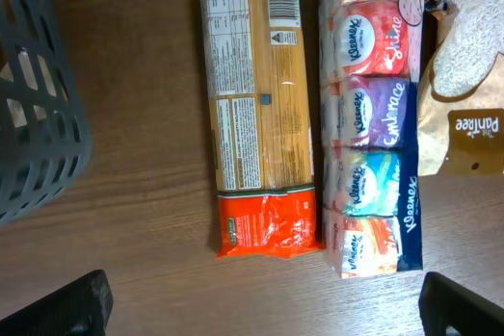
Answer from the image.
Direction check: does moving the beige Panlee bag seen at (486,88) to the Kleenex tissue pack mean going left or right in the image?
Left.
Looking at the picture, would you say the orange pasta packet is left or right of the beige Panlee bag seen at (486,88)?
Left.
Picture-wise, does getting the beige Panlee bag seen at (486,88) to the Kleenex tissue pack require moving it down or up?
Down.
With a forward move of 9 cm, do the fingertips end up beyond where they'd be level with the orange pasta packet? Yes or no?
No.
